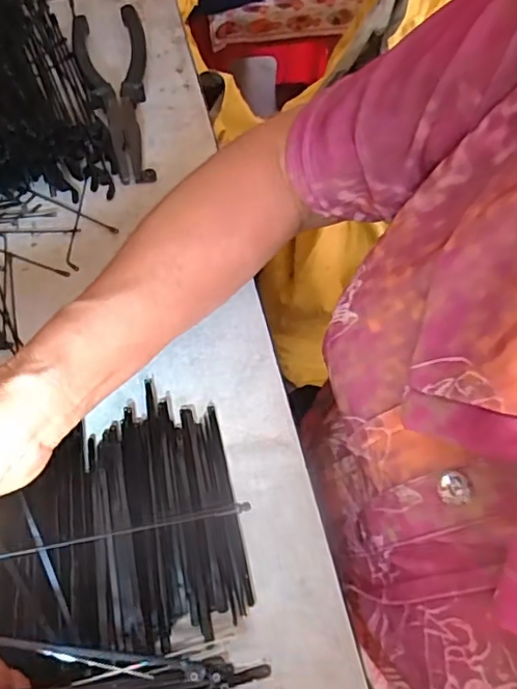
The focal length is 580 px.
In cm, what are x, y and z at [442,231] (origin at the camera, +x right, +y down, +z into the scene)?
(6.9, -4.8, 25.3)

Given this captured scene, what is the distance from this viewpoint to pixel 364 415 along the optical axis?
0.277m

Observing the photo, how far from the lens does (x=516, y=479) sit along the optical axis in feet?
0.751

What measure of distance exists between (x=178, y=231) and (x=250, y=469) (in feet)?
0.435

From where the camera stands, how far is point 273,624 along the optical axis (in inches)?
11.66

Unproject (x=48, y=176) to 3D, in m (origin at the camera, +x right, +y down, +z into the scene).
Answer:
(-0.154, -0.122, 0.387)

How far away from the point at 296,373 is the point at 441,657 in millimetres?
886

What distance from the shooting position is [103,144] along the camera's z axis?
40.2 centimetres

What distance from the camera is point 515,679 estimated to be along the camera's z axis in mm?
220

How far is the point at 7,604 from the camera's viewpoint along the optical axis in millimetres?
273

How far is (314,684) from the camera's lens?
0.951 ft

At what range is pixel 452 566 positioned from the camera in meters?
0.244

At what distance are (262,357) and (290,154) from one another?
0.117m

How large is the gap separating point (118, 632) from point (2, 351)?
0.166 meters

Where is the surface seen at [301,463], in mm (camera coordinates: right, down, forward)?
(16, 60, 332)

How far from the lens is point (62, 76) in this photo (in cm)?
42.6

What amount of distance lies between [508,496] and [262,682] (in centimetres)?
14.2
